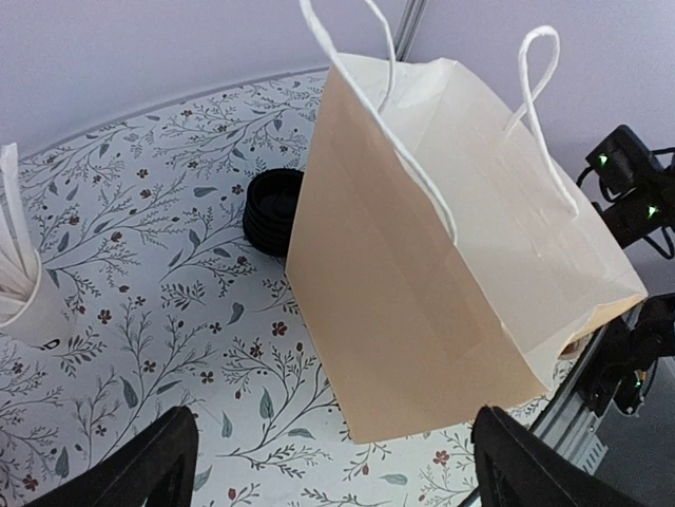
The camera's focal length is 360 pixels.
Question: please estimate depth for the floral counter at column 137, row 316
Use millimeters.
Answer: Estimated at 347 mm.

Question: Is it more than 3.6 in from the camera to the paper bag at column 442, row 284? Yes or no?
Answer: yes

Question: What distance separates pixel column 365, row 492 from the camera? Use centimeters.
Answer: Depth: 30 cm.

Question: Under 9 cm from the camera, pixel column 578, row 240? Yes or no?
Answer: no

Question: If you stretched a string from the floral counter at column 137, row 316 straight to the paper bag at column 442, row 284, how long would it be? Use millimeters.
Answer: Looks like 330 mm.

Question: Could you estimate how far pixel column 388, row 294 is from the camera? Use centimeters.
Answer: Looks like 20 cm.

